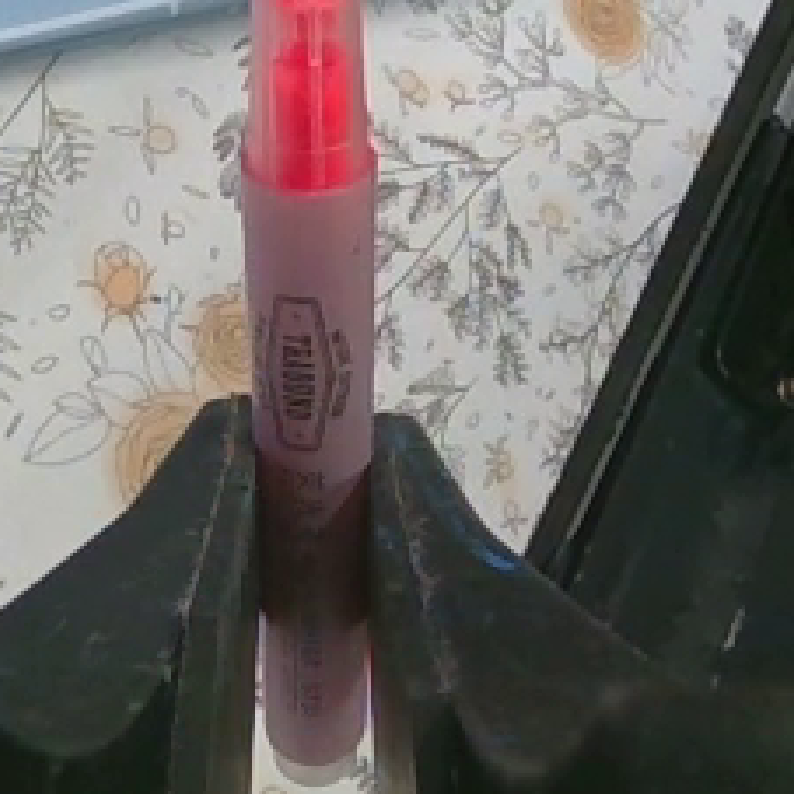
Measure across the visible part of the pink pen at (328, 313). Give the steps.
True span ≈ 1.0 cm
Opposite edges: (253, 313), (372, 313)
Apparent span = 372 - 253 = 119 px
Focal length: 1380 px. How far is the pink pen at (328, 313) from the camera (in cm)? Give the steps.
Depth = focal length * true span / apparent span = 1380 * 1.0 / 119 = 11.6 cm
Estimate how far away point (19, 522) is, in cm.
34.9
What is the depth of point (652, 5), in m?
0.55
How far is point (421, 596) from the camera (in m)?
0.09
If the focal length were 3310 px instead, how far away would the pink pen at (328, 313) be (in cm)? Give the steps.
Depth = focal length * true span / apparent span = 3310 * 1.0 / 119 = 27.8 cm
